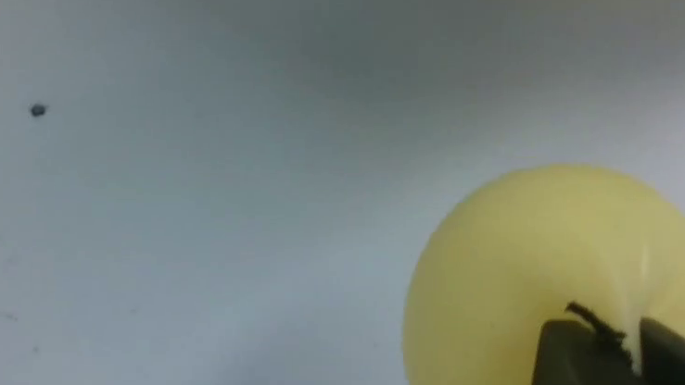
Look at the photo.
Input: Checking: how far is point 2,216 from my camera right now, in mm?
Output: Around 225 millimetres.
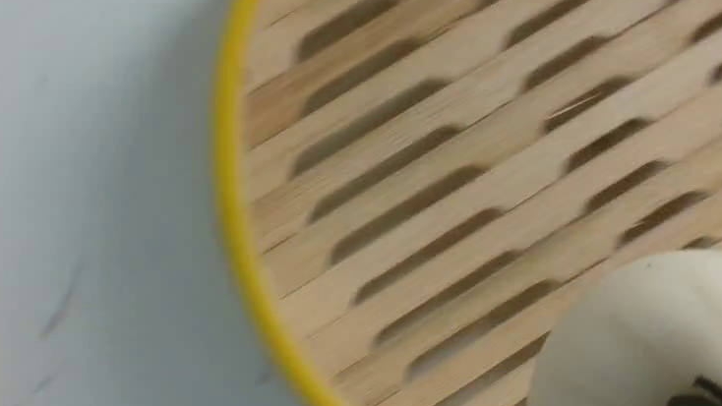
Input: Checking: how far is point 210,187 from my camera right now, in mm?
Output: Around 291 millimetres.
